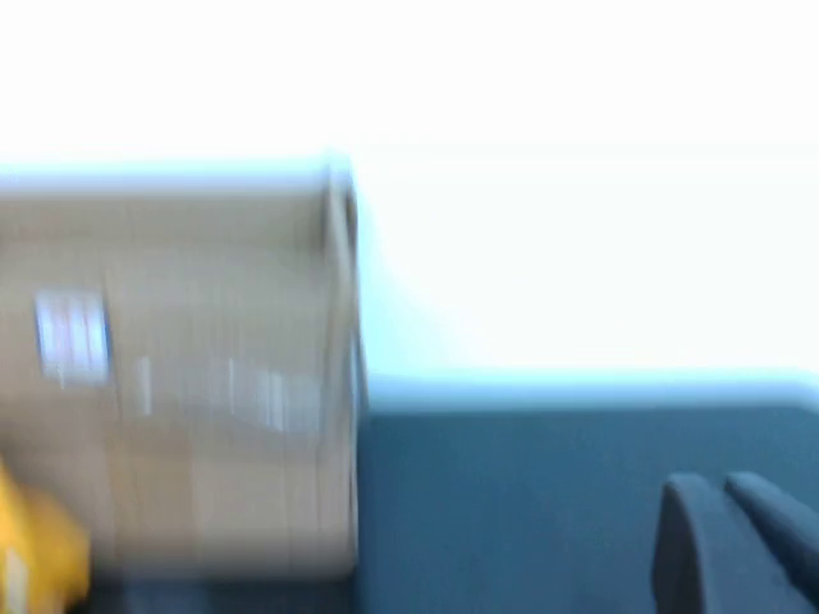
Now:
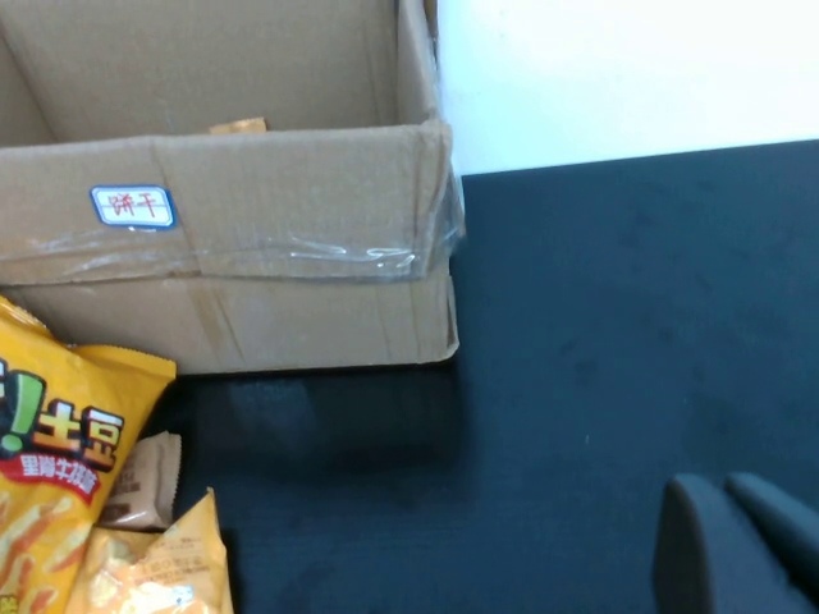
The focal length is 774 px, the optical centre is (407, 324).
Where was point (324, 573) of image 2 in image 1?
out of view
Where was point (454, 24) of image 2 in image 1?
[371, 243]
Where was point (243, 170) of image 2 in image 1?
[179, 296]
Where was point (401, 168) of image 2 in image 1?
[316, 305]
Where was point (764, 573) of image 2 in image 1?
on the gripper
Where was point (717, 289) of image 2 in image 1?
[593, 474]
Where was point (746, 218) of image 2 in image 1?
[617, 421]
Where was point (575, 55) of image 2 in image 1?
[469, 278]
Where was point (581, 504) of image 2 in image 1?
out of view
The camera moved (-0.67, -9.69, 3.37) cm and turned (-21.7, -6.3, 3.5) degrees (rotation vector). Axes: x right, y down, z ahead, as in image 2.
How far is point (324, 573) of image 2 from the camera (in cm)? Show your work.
Match in image 1: out of view, so can't triangulate
Depth by eye ~ 42.3 cm
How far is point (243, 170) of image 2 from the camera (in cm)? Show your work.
Match in image 1: (179, 296)
Lens distortion: small
Corrected for the turn = (179, 296) rotated by (21.7, 6.3, -3.5) degrees = (244, 1)
Disparity in y = 1 - 170 = -169 px
Pixels from centre = 1 - 324 = -323 px
Depth = (focal length * move down - pixels from centre * move ahead) / disparity = (774 * (-9.69) - (-323) * 3.37) / (-169) = (-7500.06 - (-1088.51)) / (-169) = -6411.55 / (-169) = 37.9 cm
